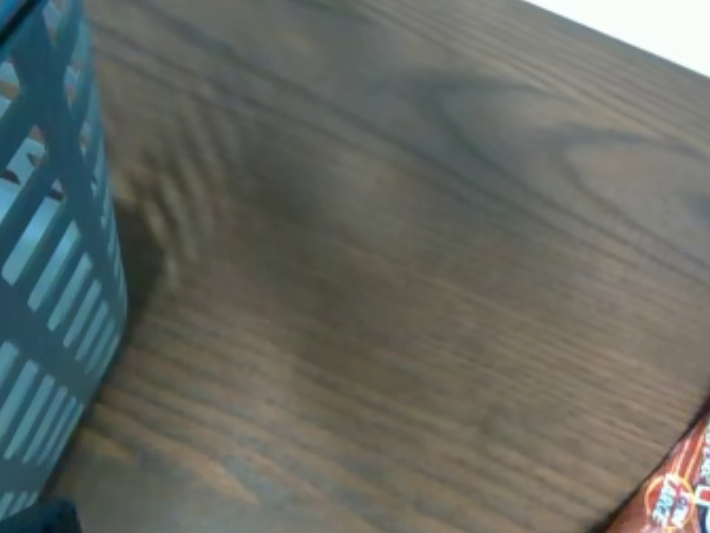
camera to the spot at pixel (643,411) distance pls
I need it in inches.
14.4 inches
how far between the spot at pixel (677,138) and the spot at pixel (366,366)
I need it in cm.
25.6 centimeters
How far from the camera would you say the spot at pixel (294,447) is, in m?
0.334 meters
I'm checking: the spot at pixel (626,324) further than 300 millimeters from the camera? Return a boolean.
true
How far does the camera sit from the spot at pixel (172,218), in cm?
36.5 centimeters
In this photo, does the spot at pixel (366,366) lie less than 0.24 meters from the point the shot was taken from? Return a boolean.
false
